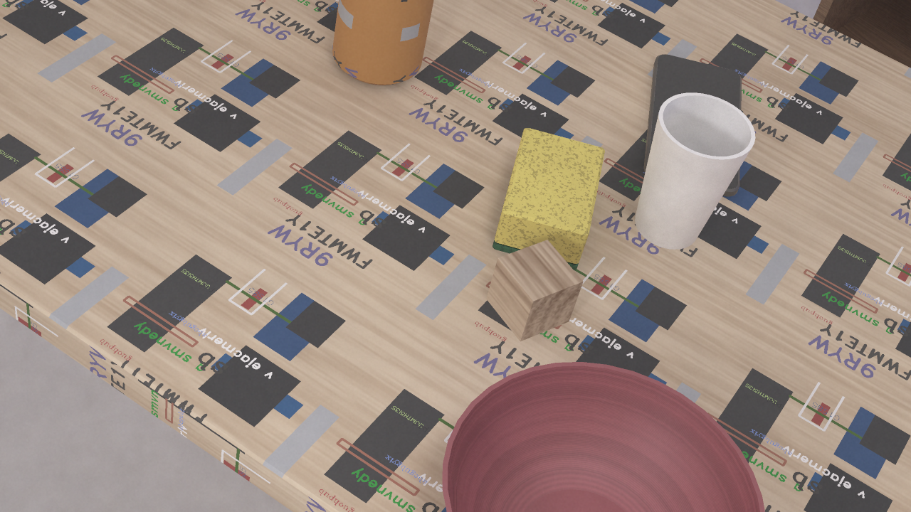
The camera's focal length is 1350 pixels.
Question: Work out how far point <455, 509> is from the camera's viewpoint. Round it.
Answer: 75 cm.

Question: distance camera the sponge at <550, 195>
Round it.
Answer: 95 cm.

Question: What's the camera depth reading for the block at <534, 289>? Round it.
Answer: 88 cm.

